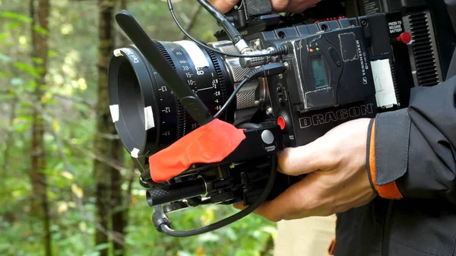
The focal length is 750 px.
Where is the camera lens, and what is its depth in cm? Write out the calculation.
Position in the image: (157, 99)
Opposite edges: (112, 118), (224, 66)
Apparent span = sqrt((224 - 112)**2 + (118 - 66)**2) = 123 px
Real span ~ 12.5 cm
Depth = focal length * real span / apparent span = 750 * 12.5 / 123 = 76.2 cm
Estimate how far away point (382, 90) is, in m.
0.77
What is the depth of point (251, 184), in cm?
77.3
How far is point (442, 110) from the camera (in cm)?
68.0
